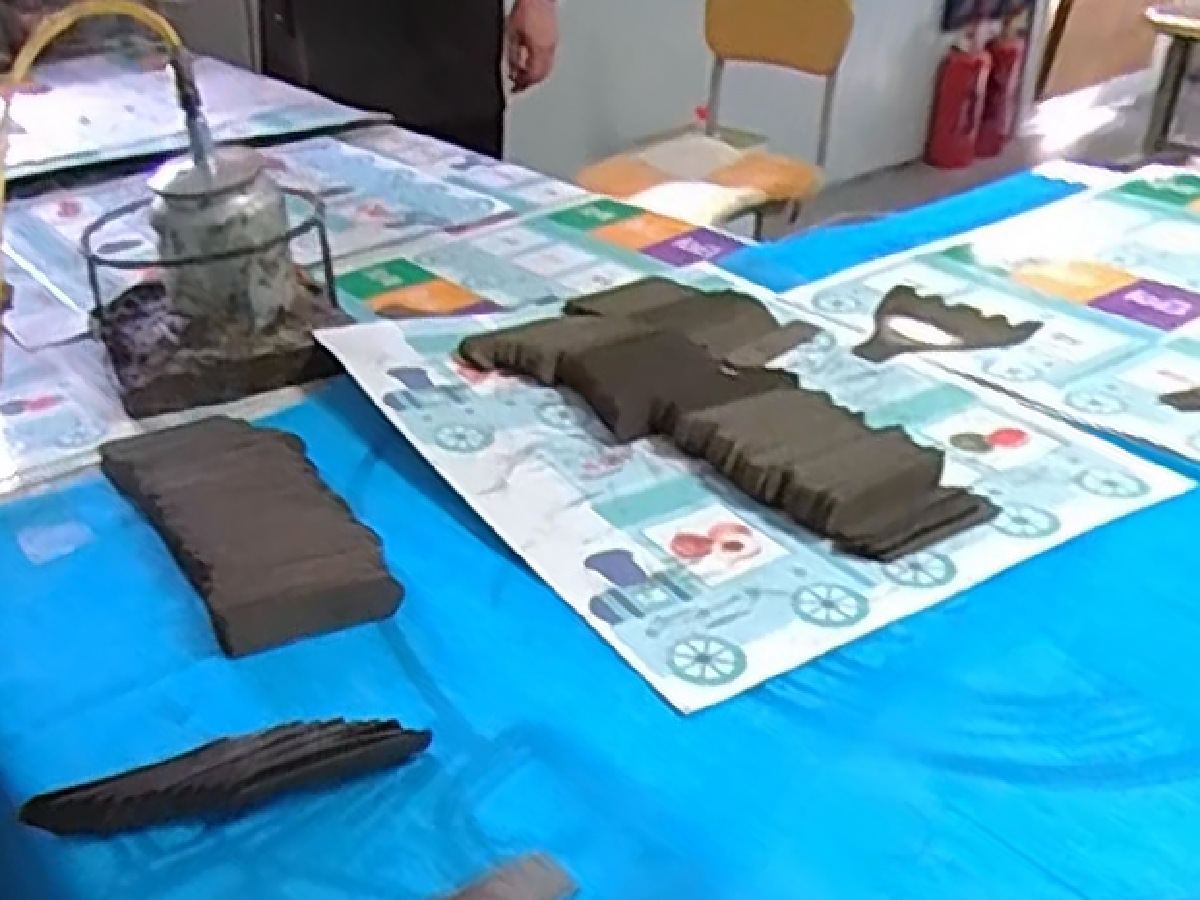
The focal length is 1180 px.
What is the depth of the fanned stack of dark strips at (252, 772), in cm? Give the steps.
Edges: (46, 832), (403, 726)
Real size ≈ 17.1 cm
Apparent size = √((403 - 46)² + (832 - 726)²) = 372 px
Distance = focal length · real size / apparent size = 1180 · 17.1 / 372 = 54.2 cm
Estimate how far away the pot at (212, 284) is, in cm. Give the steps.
Edges: (90, 318), (334, 265)
Real size ≈ 19.6 cm
Apparent size = √((334 - 90)² + (318 - 265)²) = 250 px
Distance = focal length · real size / apparent size = 1180 · 19.6 / 250 = 92.5 cm
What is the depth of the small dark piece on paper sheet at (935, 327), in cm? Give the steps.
Edges: (855, 348), (1038, 328)
Real size ≈ 14.3 cm
Apparent size = √((1038 - 855)² + (348 - 328)²) = 184 px
Distance = focal length · real size / apparent size = 1180 · 14.3 / 184 = 91.7 cm
